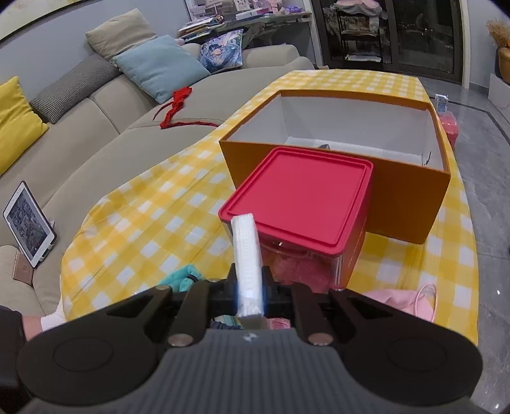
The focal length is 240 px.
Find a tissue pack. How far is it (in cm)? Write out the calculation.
Location: (245, 251)
Edges: (235, 266), (261, 264)
Size in pixels = sqrt((261 - 235)^2 + (266 - 264)^2) = 26 px
Physical size ≈ 1.3 cm
Depth = focal length * physical size / size in pixels = 240 * 1.3 / 26 = 12.0 cm
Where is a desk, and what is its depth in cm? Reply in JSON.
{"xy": [153, 216], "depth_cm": 41.4}
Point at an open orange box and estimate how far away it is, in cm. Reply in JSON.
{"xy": [398, 197], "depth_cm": 22.2}
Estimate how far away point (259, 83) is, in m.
0.883
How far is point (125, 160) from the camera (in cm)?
64.6
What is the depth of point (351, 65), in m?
1.932
